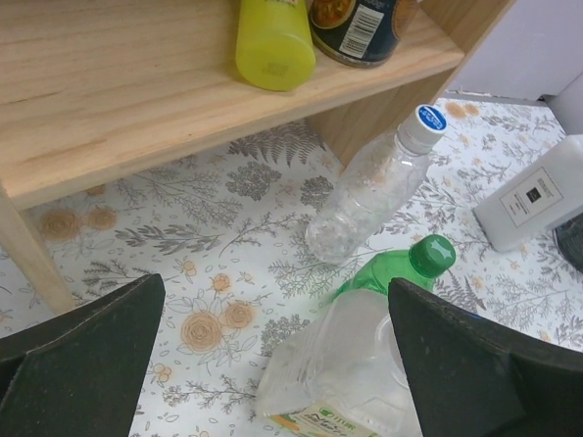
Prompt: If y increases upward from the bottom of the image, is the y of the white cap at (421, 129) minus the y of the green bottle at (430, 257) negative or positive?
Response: Positive.

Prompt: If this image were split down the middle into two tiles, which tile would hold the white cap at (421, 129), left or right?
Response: Right.

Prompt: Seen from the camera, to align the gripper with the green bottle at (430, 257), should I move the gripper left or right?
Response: Right.

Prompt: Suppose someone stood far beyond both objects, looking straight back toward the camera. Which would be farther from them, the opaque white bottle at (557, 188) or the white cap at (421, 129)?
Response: The white cap.

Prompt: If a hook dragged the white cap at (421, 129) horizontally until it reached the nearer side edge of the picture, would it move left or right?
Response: Right.

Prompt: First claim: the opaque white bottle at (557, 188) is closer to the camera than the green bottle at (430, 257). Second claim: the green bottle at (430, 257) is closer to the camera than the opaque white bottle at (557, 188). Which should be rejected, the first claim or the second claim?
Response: The first claim.

